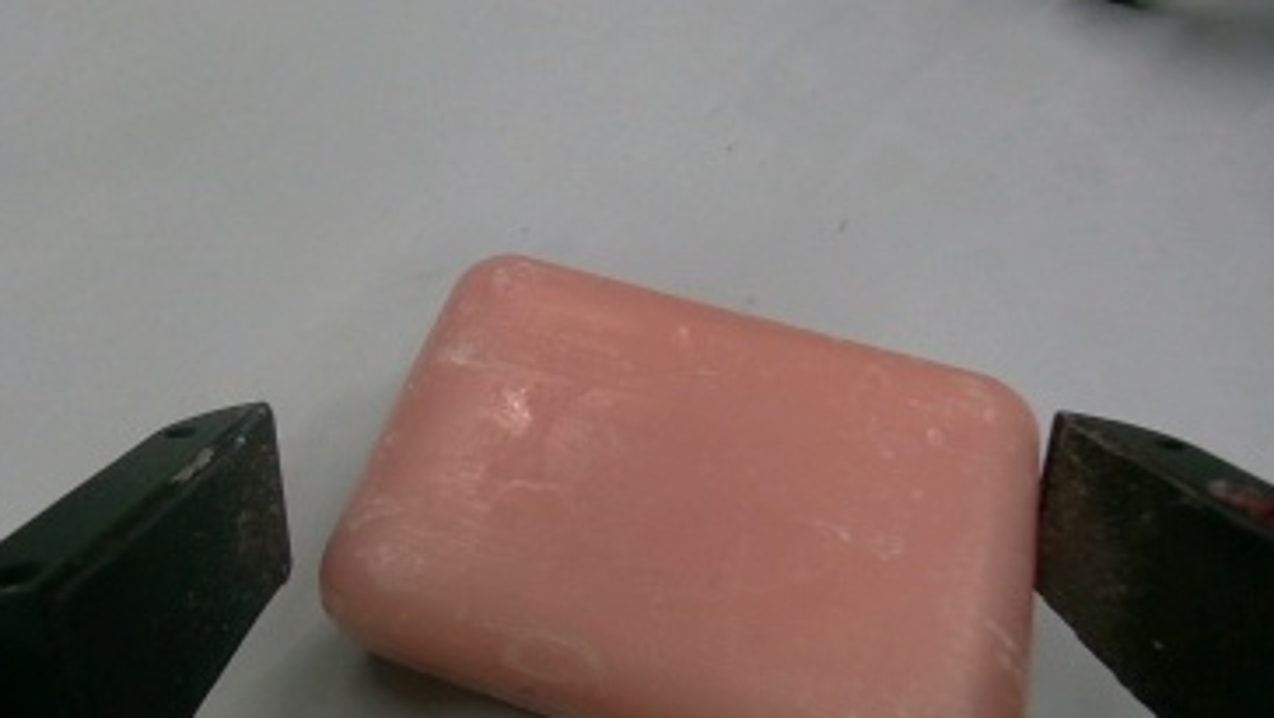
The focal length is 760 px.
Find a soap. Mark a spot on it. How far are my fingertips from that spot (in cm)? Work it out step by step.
Where the fingertips would meet: pixel (642, 439), depth ≈ 11.4 cm
Soap: pixel (684, 537), depth ≈ 8.4 cm
Ahead = object depth − fingertip depth = 8.4 − 11.4 = -3.0 cm
Right of the fingertips ≈ 0.2 cm
Down from the fingertips ≈ 0.9 cm
Distance = √(ahead² + right² + down²) = √((-3.0)² + 0.2² + 0.9²) = 3.1 cm
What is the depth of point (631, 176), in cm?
14.7
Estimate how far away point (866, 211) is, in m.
0.14
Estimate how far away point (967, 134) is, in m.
0.15
